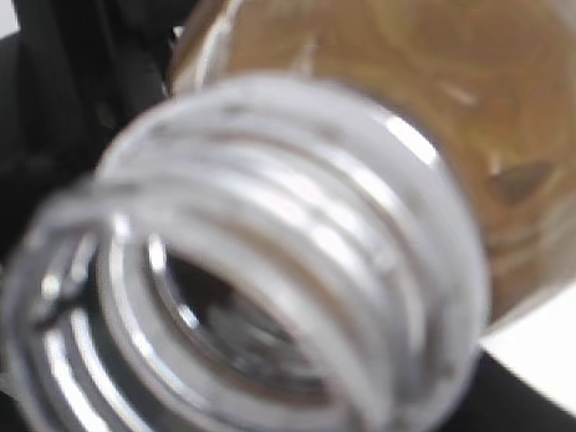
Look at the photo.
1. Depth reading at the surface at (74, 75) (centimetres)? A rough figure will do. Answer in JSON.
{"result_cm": 11}
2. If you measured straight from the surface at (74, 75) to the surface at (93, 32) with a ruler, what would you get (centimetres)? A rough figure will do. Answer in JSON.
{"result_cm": 1}
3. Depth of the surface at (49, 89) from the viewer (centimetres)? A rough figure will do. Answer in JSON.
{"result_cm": 11}
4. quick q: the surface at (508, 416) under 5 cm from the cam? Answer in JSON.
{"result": false}
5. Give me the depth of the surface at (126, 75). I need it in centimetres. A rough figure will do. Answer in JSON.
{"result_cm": 11}
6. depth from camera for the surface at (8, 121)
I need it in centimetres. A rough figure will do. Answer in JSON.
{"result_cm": 11}
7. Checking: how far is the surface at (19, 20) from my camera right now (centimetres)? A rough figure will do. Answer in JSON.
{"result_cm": 11}
